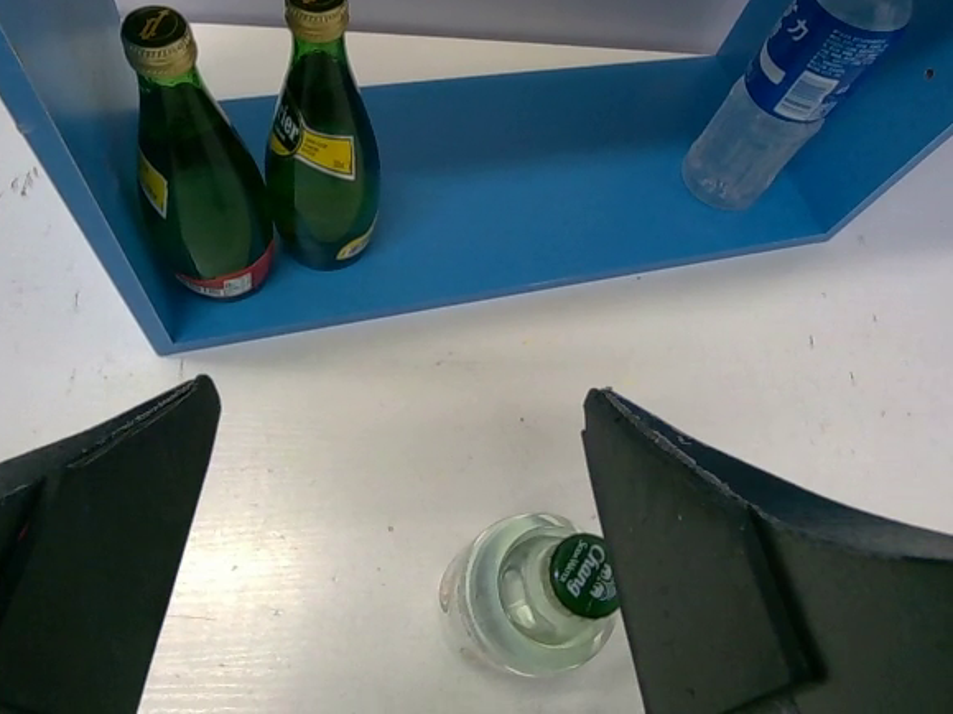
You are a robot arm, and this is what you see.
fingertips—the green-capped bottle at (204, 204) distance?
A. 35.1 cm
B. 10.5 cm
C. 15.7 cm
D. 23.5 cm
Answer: D
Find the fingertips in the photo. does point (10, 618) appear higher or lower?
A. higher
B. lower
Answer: B
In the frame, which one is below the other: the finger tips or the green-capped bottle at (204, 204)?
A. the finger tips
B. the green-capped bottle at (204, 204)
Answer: A
